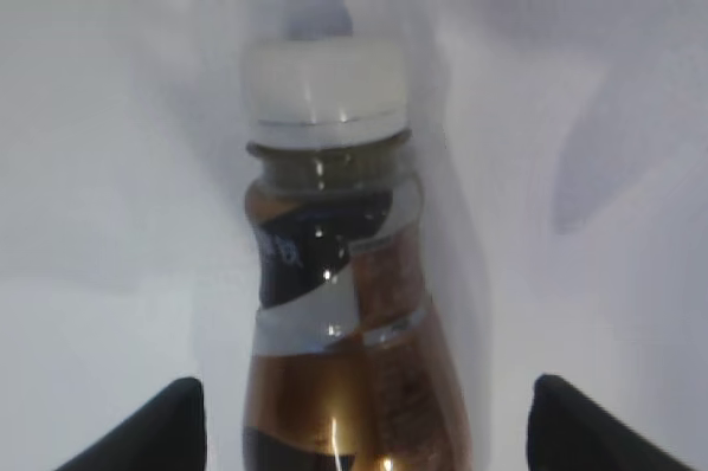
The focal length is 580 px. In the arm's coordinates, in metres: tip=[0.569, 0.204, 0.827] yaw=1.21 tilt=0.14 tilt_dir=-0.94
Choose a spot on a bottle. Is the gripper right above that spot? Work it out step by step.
Bottle: pixel (345, 354)
Where the gripper would land: (366, 418)
Gap right in the picture: about -0.005 m
Gap up in the picture: about 0.013 m
Picture right, in the arm's axes = (cos(yaw), sin(yaw)) = (cos(1.21), sin(1.21)) = (0.353, 0.936)
Picture up, in the arm's axes = (-sin(yaw), cos(yaw)) = (-0.936, 0.353)
Move = gap right * picture right + gap up * picture up = -0.005 * (0.353, 0.936) + 0.013 * (-0.936, 0.353) = (-0.014, 0.000) m
Goal = tip + move = (0.569, 0.204) + (-0.014, 0.000) = (0.555, 0.204) m
Length of the move = sqrt((-0.014)^2 + 0.000^2) = 0.014 m
Lined up (within 0.02 m)? 0.014 < 0.02, so yes
